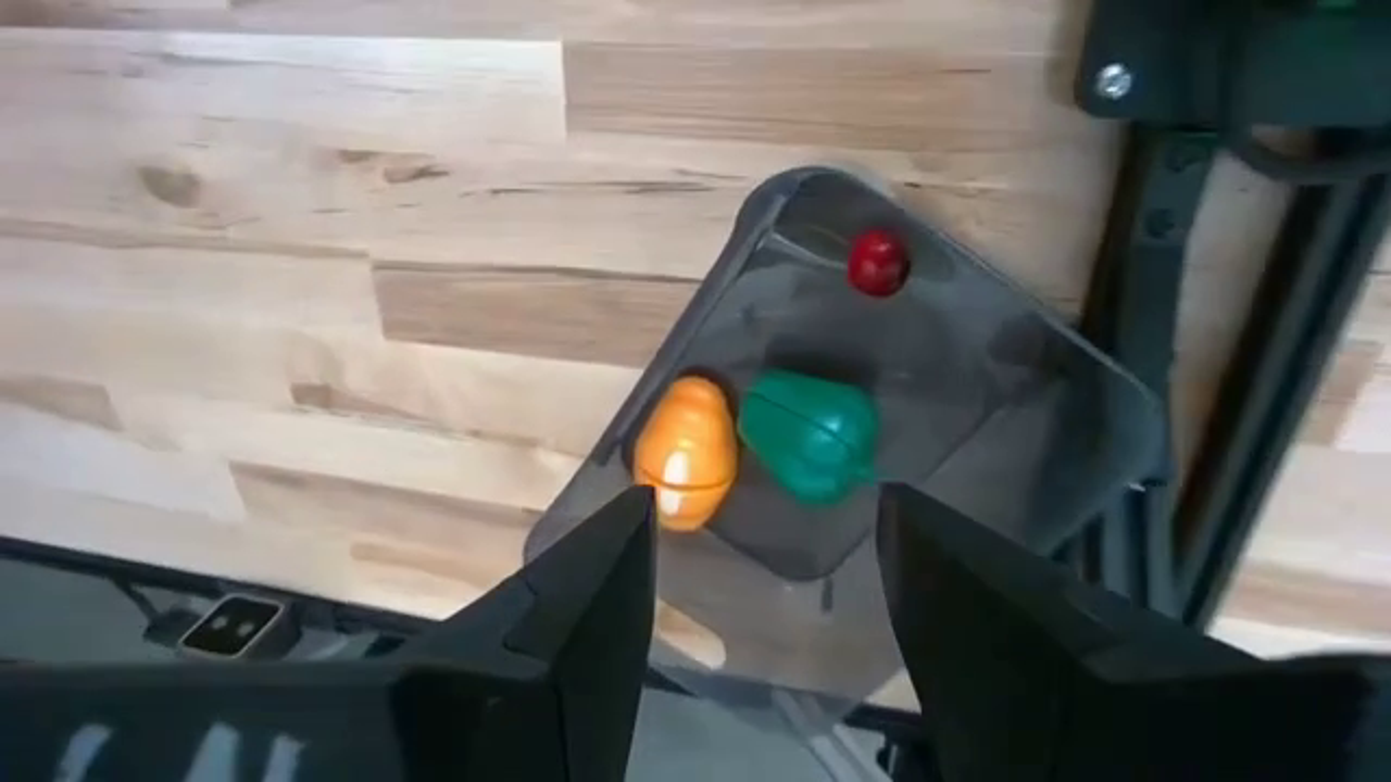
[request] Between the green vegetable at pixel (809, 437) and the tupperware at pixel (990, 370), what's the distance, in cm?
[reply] That's roughly 8.2 centimeters.
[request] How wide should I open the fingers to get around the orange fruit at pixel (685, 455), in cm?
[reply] Looks like 4.3 centimeters.
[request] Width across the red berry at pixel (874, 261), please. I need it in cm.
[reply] It's about 2.1 centimeters across.
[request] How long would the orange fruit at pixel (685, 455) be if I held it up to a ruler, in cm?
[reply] That's around 6.9 centimeters.
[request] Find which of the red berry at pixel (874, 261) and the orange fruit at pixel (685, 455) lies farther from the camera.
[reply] The orange fruit is the more distant one.
